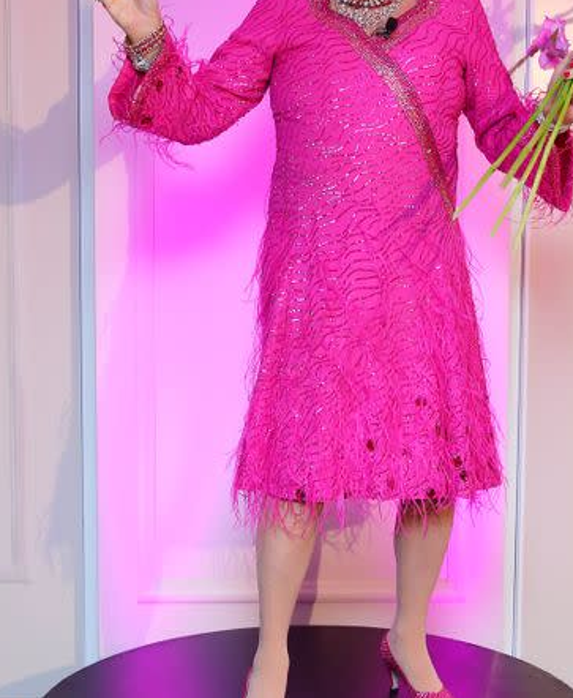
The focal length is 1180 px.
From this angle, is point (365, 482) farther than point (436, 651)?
No

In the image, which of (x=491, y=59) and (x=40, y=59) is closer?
(x=491, y=59)

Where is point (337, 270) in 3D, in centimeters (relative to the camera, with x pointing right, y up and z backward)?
(8, 13, -191)

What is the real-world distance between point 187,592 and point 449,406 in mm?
1055

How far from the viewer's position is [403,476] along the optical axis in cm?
190

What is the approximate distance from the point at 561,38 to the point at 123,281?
108cm

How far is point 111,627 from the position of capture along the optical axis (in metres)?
2.76

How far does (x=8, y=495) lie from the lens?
9.43 feet

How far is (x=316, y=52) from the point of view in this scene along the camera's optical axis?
6.32ft

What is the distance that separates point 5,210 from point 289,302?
111 centimetres

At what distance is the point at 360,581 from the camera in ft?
9.11

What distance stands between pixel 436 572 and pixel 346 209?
0.67 metres

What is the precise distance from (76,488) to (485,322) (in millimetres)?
1055

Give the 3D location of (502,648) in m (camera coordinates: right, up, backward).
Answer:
(0.52, -0.71, -2.85)

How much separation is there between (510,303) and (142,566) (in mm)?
1044

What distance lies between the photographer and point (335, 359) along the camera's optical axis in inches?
75.0

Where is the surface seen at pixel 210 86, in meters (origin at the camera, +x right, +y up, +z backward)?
(-0.13, 0.43, -1.93)

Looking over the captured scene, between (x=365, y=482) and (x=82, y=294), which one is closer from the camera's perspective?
(x=365, y=482)

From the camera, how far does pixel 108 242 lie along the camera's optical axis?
2631 mm

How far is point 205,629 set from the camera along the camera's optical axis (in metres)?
2.77

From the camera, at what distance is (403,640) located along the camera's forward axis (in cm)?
211
